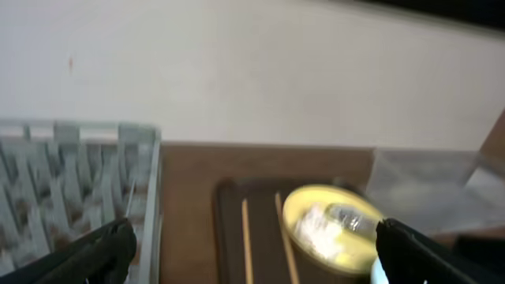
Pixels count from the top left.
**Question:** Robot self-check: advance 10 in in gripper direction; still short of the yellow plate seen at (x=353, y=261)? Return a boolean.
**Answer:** False

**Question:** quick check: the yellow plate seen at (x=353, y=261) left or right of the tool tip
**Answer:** Right.

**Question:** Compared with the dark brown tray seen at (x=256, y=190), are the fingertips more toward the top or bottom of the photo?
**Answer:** The fingertips are nearer the bottom of the photo than the dark brown tray seen at (x=256, y=190).

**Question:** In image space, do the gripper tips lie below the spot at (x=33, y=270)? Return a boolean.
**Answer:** False.

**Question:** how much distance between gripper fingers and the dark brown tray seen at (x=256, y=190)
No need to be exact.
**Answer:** Close to 40 cm.

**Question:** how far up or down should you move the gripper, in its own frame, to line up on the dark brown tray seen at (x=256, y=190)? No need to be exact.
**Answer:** It's 23 cm down in the gripper's frame.

